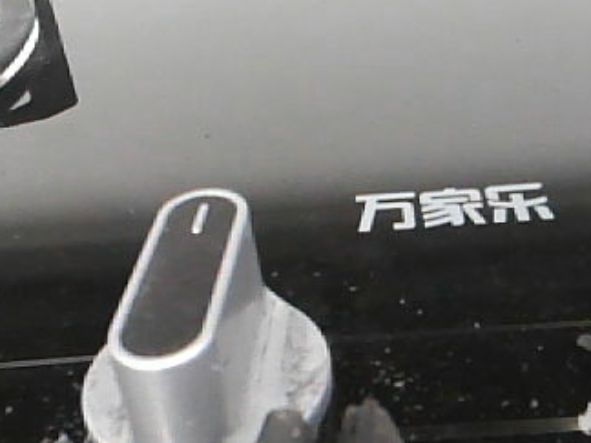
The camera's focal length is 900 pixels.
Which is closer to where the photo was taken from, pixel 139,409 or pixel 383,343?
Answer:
pixel 139,409
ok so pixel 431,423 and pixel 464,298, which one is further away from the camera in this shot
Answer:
pixel 464,298
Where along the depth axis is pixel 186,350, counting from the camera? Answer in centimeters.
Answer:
13.2
